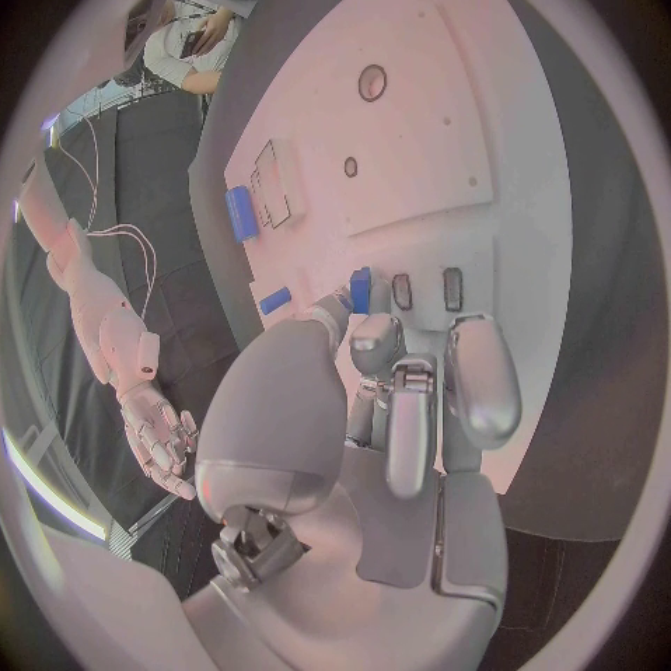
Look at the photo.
[INFO] the spot at column 173, row 385 depth (from camera): 32 inches
[INFO] closer to viewer the spot at column 187, row 257 vs the spot at column 301, row 188: the spot at column 301, row 188
[INFO] the spot at column 338, row 276 or the spot at column 325, row 187 nearer camera: the spot at column 325, row 187
[INFO] distance from camera to the spot at column 331, row 184: 5 inches
[INFO] d(the spot at column 338, row 276, the spot at column 301, row 188): 3 inches
[INFO] the spot at column 437, row 350 depth estimate: 5 inches
